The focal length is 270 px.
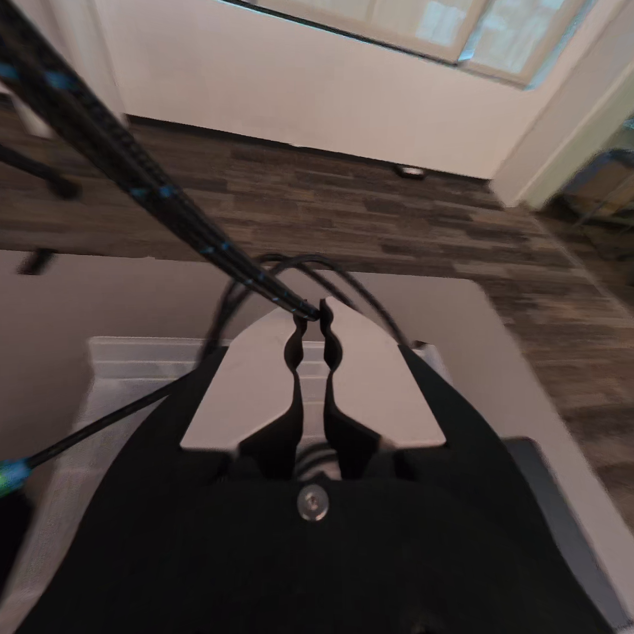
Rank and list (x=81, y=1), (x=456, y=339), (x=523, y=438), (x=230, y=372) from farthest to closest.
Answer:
(x=81, y=1) > (x=456, y=339) > (x=523, y=438) > (x=230, y=372)

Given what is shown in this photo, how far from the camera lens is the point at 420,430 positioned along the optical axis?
0.219 feet

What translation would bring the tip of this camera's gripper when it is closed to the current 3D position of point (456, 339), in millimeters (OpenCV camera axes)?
(211, 42, 255)

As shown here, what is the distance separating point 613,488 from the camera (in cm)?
110.1

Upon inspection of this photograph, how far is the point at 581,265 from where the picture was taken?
221.4 cm

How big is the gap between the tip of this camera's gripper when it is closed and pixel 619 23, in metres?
3.357

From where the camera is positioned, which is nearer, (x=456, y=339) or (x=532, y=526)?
(x=532, y=526)

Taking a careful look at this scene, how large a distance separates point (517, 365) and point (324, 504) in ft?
1.503

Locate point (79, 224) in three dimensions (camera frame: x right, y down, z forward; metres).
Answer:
(-1.184, -0.463, 1.324)

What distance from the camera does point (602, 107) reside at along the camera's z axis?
1.994m

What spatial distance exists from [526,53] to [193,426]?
327.3cm

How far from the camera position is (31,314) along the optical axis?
289 millimetres

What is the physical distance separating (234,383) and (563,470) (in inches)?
16.82

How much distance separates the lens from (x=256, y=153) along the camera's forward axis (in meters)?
2.136

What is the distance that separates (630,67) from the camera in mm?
1790

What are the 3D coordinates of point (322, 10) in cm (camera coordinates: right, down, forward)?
(3.3, -198.5, 172.2)

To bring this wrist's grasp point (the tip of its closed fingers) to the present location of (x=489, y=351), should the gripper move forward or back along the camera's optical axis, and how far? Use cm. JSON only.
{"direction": "forward", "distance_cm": 25.6}

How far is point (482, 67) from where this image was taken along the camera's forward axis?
2.067 meters

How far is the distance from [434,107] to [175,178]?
2111 millimetres

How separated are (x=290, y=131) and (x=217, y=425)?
2.628 meters

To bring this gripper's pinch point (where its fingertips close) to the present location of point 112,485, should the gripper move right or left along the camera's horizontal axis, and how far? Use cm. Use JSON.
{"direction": "left", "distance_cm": 4.2}

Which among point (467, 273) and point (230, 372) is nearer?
point (230, 372)

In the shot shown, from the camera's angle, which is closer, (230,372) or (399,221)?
(230,372)

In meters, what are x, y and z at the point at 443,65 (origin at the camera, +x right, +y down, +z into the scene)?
(0.944, -1.876, 1.987)

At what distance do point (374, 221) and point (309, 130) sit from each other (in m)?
1.009

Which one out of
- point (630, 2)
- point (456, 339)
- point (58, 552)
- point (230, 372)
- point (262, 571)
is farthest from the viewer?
point (630, 2)

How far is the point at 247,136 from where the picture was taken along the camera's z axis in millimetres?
2265
